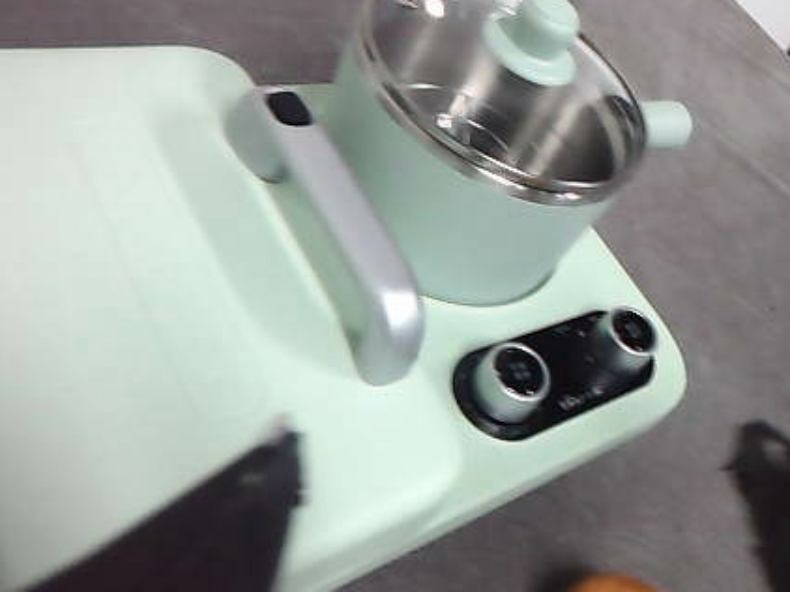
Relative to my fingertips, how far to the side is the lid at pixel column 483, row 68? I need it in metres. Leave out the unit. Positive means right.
-0.019
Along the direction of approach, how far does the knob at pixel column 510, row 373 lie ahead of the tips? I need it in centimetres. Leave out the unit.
24.3
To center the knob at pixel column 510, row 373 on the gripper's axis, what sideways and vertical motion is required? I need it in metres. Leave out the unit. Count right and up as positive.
-0.006, -0.121
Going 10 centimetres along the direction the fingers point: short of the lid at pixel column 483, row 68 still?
yes
